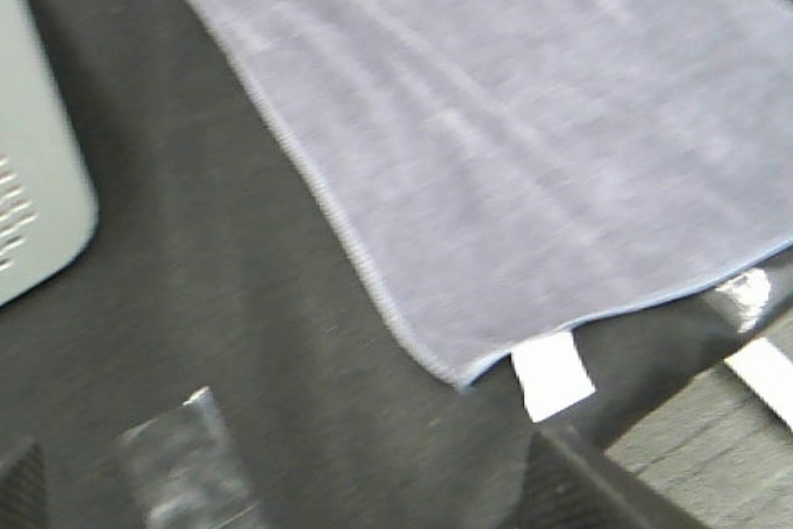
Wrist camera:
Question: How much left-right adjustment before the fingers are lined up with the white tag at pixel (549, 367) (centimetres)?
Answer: Right by 12.7 centimetres.

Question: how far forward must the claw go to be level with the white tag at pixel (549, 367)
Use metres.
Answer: 0.233 metres.

